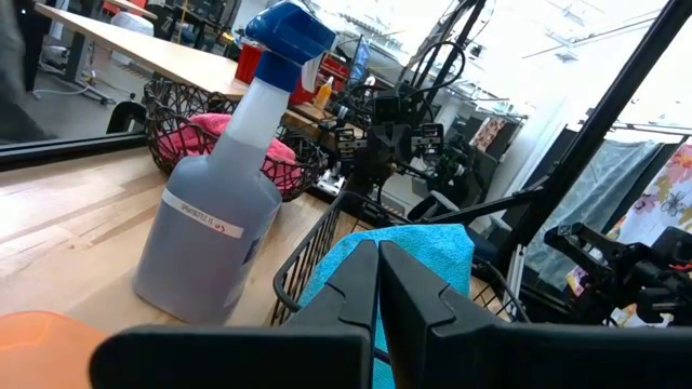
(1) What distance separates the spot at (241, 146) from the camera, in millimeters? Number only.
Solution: 278
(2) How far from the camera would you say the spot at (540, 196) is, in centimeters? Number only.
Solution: 74.0
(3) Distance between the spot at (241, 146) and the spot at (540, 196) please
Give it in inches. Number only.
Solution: 26.6
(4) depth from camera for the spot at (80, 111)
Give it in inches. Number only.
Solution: 108.7
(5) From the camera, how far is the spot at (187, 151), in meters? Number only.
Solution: 0.491
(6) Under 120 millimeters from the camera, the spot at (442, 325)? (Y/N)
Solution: Y
